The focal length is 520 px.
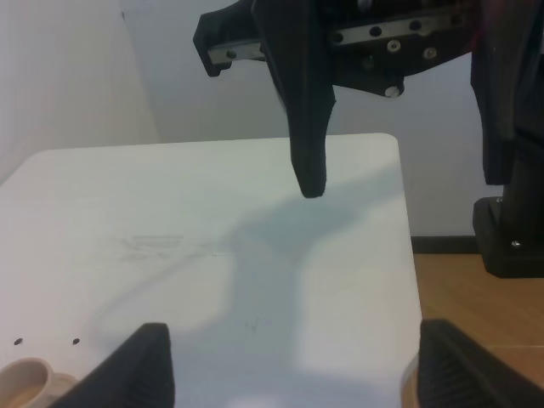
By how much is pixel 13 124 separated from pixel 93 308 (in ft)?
1.026

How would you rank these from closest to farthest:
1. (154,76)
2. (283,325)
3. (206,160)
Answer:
(283,325)
(206,160)
(154,76)

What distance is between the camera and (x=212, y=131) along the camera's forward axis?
3.462ft

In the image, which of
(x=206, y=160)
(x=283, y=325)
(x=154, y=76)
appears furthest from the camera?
(x=154, y=76)

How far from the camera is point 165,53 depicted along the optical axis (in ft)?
3.082

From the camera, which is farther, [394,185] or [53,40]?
[53,40]

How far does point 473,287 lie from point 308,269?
3.221 ft

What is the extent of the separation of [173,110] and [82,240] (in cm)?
58.8

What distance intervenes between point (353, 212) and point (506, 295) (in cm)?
94.5

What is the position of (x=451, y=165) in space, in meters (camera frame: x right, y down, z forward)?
(0.381, -0.074, 1.094)

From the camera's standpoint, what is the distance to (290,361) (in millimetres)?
351

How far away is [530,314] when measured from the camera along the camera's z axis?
1.192 metres

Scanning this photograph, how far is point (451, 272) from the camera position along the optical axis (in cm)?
130.3

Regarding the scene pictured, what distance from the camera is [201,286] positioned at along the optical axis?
0.412 metres

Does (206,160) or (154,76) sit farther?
(154,76)

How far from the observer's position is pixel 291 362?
0.350m

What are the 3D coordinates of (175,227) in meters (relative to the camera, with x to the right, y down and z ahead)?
(-0.087, 0.024, 0.470)

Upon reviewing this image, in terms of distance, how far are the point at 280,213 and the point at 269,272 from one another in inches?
2.76

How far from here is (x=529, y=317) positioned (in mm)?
1186

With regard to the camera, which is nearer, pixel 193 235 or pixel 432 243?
pixel 193 235

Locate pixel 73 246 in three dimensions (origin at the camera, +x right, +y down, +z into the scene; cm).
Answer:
(-17.7, 4.2, 46.8)

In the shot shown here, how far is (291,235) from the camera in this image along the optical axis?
1.455 feet
